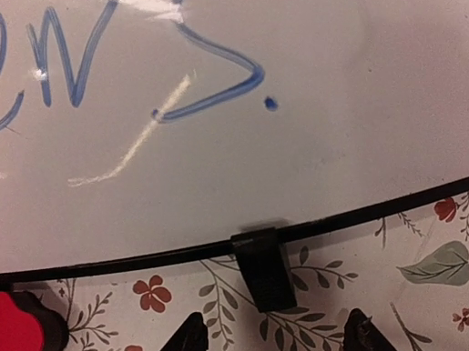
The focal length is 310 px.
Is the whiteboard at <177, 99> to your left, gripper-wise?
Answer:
Yes
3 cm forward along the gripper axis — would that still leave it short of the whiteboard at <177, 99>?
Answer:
No
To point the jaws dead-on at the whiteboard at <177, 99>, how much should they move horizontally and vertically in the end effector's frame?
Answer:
Left 2.5 cm and up 7.1 cm
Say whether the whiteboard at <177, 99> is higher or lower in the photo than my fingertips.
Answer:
Higher
